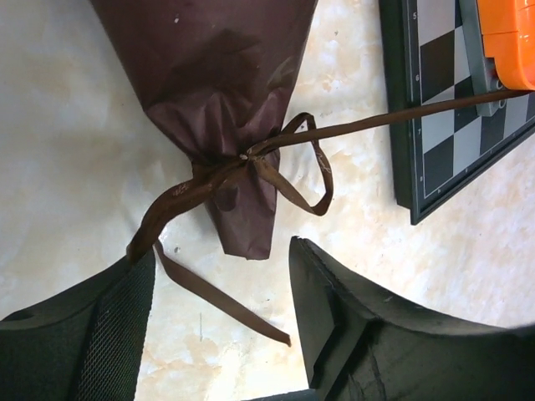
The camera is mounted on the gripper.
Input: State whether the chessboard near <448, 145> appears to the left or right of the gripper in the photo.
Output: right
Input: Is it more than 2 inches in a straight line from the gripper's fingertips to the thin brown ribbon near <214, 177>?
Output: no
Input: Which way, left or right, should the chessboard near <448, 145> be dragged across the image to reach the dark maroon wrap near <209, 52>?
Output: left
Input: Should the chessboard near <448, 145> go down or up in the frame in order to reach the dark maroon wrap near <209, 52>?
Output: up
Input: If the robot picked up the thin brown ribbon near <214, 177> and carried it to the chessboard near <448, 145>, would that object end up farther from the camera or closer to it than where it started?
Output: farther
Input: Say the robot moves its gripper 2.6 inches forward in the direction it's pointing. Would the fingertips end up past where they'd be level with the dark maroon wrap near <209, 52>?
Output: yes
